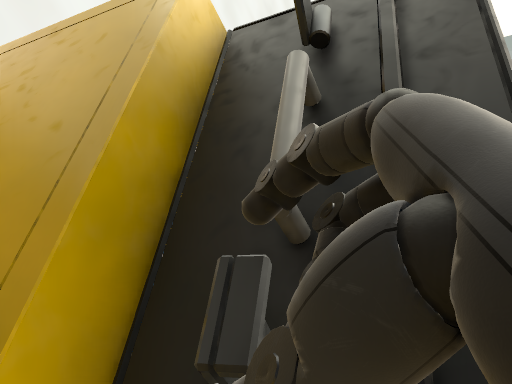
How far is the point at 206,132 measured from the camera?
441mm

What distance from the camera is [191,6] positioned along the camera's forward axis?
49.4 cm

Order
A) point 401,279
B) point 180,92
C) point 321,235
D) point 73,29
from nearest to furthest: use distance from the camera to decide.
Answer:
point 401,279, point 321,235, point 180,92, point 73,29

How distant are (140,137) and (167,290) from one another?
4.84 inches

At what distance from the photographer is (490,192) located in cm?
7.6

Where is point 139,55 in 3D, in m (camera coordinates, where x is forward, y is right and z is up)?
(0.415, -0.101, 0.119)

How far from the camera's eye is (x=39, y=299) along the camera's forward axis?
264 mm

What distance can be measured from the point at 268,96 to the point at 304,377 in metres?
0.364

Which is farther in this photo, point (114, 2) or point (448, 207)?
point (114, 2)

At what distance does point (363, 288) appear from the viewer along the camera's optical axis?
0.281 ft

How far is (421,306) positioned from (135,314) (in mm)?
280

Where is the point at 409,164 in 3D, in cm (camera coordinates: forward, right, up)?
(10.0, 3.2, 0.6)

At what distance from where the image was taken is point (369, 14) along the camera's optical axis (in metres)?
0.457

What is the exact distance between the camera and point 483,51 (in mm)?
357

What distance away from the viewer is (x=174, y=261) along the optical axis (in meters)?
0.348

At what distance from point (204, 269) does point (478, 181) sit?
0.267m

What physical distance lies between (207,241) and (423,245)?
27.4 centimetres

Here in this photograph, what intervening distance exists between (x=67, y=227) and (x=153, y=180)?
0.101 metres

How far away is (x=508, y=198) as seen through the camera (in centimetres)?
7.2

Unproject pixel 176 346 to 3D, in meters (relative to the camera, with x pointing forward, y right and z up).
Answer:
(0.298, -0.050, -0.097)

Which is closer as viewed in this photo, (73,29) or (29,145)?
(29,145)

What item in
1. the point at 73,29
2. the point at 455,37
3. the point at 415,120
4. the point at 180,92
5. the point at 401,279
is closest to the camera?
the point at 401,279
